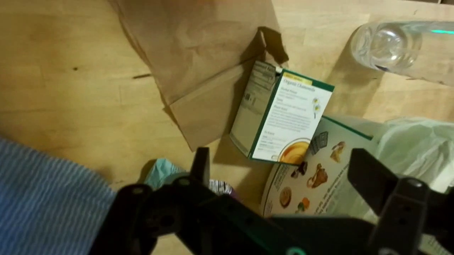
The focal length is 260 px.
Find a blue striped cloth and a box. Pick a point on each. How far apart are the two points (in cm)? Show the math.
Blue striped cloth: pixel (57, 197), depth ≈ 30.4 cm
Box: pixel (286, 97), depth ≈ 29.4 cm
Offset across the image ≈ 28.8 cm
Depth offset = 30.4 - 29.4 = 1.0 cm
Straight-line distance = √(offset across the image² + depth offset²) = √(28.8² + 1.0²) = 28.8 cm
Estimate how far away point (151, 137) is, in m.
0.329
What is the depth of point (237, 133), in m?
0.341
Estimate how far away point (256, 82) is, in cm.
31.5
